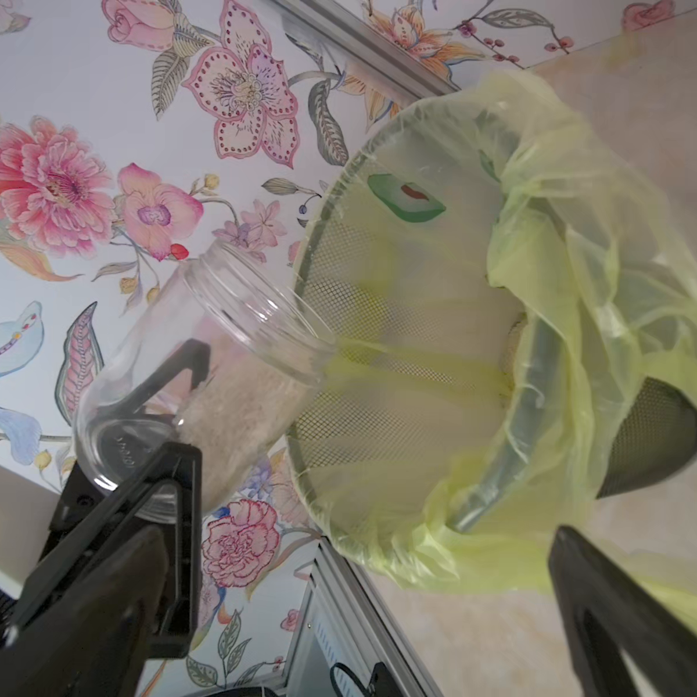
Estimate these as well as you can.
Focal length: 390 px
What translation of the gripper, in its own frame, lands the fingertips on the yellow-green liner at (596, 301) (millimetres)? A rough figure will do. 77 to the right, 41 up and 55 forward
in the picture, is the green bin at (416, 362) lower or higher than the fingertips higher
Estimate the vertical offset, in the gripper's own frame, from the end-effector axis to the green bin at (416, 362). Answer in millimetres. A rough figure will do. 90 down
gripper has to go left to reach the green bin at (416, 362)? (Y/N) N
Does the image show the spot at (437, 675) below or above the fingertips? below
